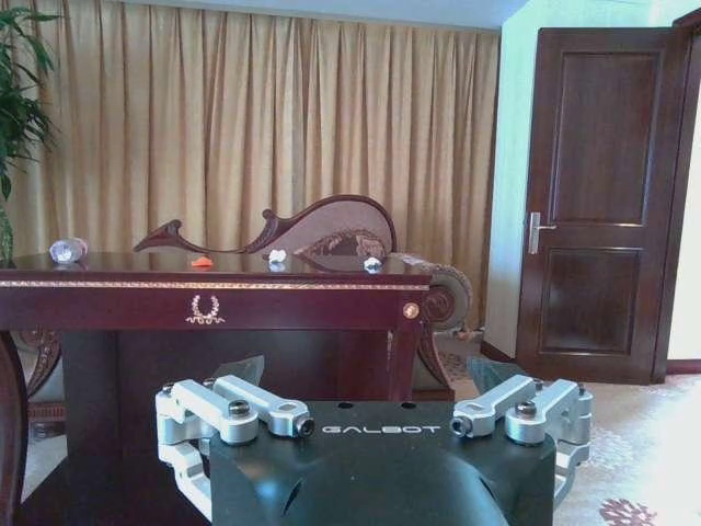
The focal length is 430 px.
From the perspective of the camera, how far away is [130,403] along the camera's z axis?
1.517 m

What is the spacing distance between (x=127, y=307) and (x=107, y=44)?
268.7 cm

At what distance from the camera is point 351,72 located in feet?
10.454

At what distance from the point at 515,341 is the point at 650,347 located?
0.773m

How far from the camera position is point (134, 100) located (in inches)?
117.40

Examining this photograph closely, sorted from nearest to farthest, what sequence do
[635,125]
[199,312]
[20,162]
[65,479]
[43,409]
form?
[199,312]
[65,479]
[43,409]
[635,125]
[20,162]

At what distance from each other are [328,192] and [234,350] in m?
1.922

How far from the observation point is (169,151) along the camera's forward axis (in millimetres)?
3062

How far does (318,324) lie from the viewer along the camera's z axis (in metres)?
1.137

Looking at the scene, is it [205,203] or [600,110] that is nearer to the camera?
[600,110]

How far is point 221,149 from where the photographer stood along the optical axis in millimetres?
3118

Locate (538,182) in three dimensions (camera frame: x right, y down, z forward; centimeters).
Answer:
(110.6, -48.2, 245.8)

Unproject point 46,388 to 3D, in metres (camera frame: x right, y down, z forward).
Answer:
(-1.226, 0.501, 1.737)

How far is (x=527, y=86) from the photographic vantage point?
2.537m

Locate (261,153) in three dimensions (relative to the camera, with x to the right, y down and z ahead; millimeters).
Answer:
(-622, -822, 3139)

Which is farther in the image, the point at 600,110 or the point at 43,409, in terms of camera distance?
the point at 600,110

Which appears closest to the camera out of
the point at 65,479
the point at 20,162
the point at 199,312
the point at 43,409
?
the point at 199,312

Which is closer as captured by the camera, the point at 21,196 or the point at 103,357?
the point at 103,357

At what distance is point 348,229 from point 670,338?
6.922 feet

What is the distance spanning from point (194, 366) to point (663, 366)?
8.689ft

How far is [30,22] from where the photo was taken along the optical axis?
2826mm

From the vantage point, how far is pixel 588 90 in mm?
2383

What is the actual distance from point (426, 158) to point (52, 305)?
279.7 centimetres
